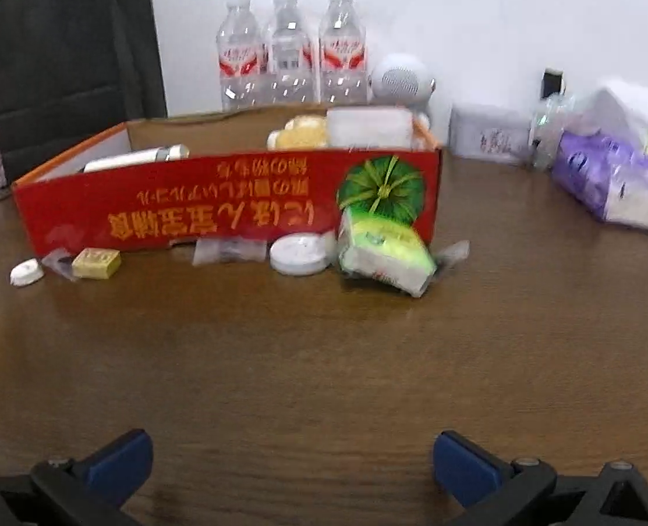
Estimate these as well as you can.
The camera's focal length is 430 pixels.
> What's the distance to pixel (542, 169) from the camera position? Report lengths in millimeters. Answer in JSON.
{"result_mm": 515}
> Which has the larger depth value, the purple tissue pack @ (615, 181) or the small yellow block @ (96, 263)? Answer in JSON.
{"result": "purple tissue pack"}
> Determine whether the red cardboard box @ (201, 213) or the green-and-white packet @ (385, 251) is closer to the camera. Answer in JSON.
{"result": "green-and-white packet"}
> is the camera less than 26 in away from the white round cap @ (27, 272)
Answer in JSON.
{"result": true}
